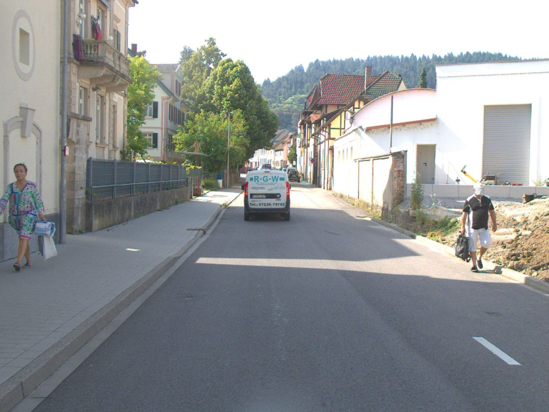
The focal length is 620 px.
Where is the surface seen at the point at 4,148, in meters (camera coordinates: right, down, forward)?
(-4.64, -0.95, 10.71)

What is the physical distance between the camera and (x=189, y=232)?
18.2 metres

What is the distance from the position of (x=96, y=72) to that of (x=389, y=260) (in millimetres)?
15346

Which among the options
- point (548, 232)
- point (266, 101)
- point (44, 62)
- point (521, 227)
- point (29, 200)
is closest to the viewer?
point (29, 200)

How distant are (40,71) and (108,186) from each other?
6.24 meters

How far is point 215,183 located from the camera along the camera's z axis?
161 feet

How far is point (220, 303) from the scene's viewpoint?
8.32 metres

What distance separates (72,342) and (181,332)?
1.24m

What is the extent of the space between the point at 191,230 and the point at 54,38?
7.33m

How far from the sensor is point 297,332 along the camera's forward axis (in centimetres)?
682

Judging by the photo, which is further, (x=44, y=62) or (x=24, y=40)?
(x=44, y=62)

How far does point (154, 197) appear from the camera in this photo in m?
24.1

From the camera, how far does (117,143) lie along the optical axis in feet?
105

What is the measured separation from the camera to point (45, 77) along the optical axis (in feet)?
40.9

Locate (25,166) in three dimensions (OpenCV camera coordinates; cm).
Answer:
(-395, -60, 988)

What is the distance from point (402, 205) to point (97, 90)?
13.3 m

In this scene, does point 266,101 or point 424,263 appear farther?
point 266,101

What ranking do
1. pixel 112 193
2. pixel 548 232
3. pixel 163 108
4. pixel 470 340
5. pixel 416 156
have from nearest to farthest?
1. pixel 470 340
2. pixel 548 232
3. pixel 112 193
4. pixel 416 156
5. pixel 163 108

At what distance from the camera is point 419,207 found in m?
20.5

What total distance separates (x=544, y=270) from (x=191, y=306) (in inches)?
276

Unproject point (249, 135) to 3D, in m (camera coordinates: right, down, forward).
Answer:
(-2.75, -7.46, 68.06)

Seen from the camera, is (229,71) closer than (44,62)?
No

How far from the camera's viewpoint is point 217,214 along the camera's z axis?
987 inches
